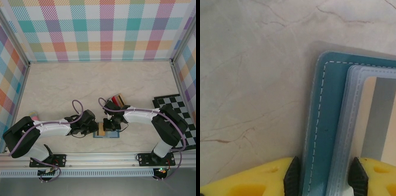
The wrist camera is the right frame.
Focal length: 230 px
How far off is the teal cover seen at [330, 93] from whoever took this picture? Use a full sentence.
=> Relative to the camera, the teal cover seen at [330, 93] sits at a depth of 8.5 cm.
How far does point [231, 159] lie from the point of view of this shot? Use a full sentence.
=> The depth of point [231, 159] is 8.4 cm.
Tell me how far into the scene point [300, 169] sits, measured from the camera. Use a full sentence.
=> The distance between the camera and point [300, 169] comes out to 9.5 cm.
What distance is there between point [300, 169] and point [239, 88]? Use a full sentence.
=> Between point [300, 169] and point [239, 88], the distance is 4.1 cm.
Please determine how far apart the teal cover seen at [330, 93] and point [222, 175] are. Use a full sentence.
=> The distance from the teal cover seen at [330, 93] to point [222, 175] is 4.7 cm.
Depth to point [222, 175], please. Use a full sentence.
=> Point [222, 175] sits 8.5 cm from the camera.
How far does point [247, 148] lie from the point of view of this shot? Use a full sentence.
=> The distance between the camera and point [247, 148] comes out to 8.5 cm.
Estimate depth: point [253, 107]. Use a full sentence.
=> Point [253, 107] is at a depth of 8.2 cm.
